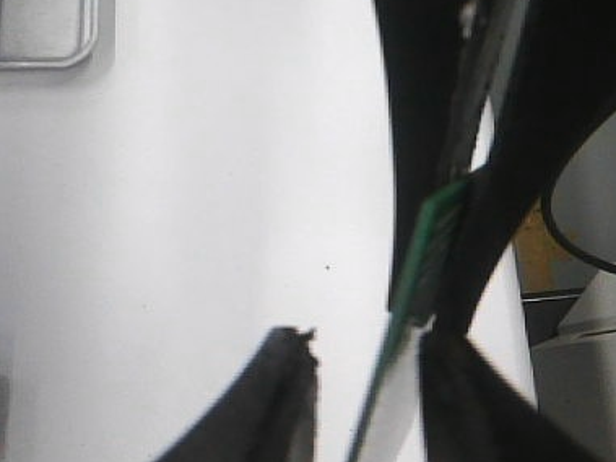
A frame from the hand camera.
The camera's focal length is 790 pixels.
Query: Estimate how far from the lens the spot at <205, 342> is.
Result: 33.4 cm
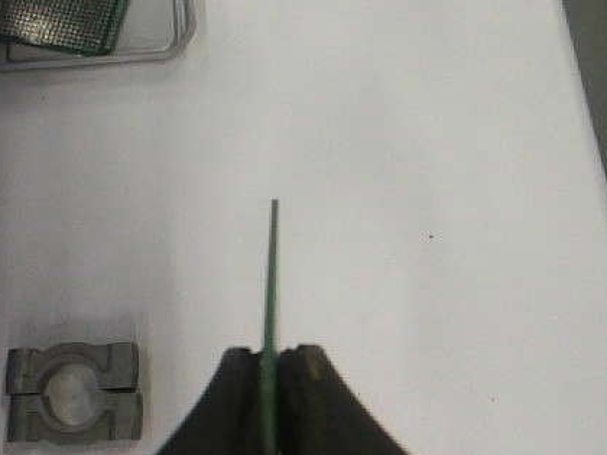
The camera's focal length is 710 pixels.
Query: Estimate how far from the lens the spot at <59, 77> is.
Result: 33.4 cm
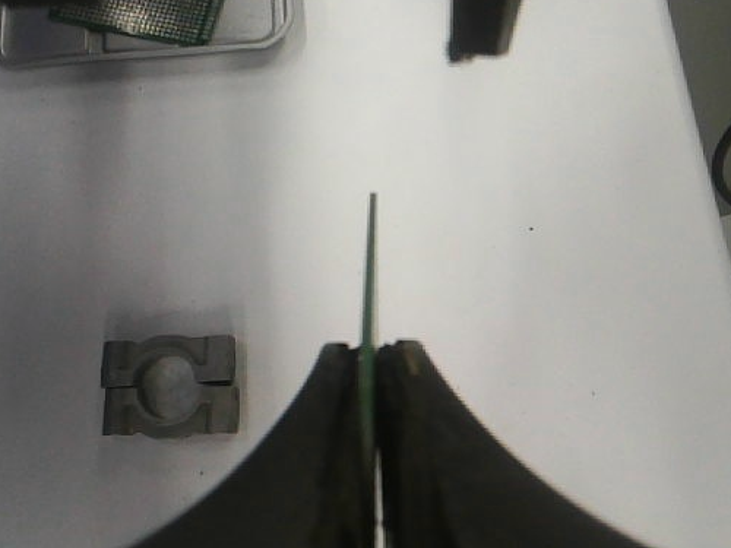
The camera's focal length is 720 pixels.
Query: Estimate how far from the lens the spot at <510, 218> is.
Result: 31.4 cm
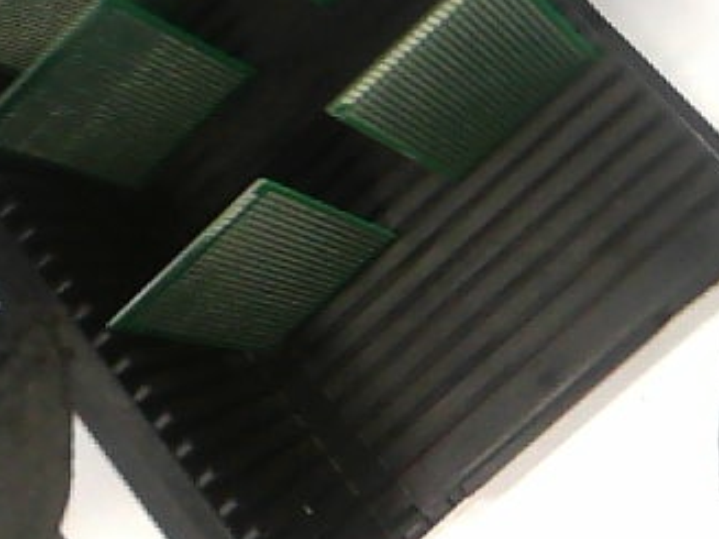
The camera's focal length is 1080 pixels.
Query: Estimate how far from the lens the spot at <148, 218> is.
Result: 37.0 cm
